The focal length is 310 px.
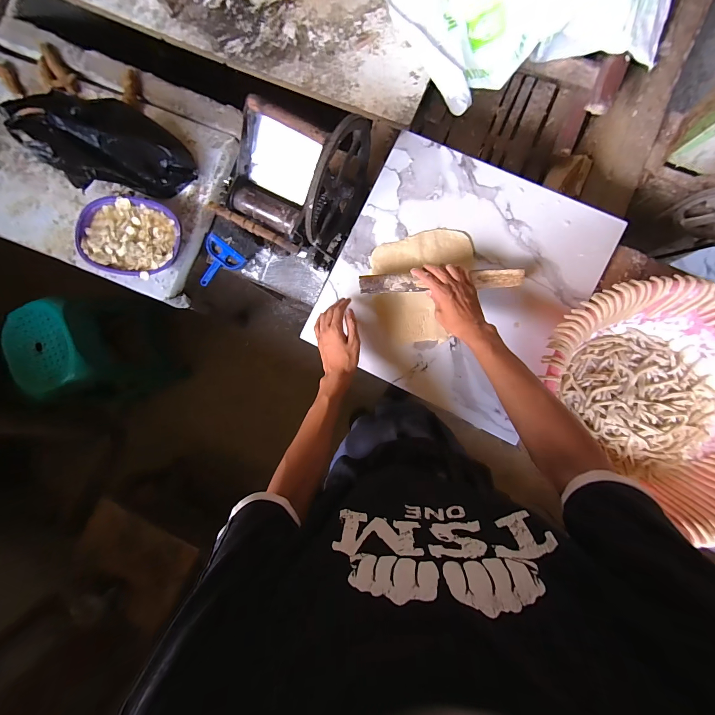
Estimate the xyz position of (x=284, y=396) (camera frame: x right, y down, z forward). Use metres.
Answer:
(-0.413, 0.218, 1.743)

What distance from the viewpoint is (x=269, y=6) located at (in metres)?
0.914

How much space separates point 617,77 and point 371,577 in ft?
3.926

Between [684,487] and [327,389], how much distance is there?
66.6cm

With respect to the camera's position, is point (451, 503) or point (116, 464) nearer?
point (451, 503)

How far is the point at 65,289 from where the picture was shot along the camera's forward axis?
124.9 cm

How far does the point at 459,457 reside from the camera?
1.911 feet

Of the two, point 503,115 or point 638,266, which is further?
point 503,115

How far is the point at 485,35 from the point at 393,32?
262mm

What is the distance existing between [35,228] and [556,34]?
5.240ft

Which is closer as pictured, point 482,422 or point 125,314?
point 482,422

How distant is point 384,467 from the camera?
1.747 ft

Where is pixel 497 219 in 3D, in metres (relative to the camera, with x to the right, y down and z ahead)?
(0.291, -0.288, 0.643)

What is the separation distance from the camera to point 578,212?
0.622 metres

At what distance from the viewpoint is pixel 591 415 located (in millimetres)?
601

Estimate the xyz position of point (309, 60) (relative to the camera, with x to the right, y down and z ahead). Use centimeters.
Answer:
(-14.0, -86.2, 89.7)

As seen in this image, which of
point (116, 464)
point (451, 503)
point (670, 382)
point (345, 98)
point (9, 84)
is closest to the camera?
point (451, 503)

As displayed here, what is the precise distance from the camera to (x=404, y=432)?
0.677 meters

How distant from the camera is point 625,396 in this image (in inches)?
23.37

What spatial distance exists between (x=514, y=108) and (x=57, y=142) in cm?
130.6

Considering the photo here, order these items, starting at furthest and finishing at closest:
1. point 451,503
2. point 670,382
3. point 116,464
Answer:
point 116,464 > point 670,382 > point 451,503

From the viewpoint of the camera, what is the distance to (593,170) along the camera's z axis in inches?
37.96
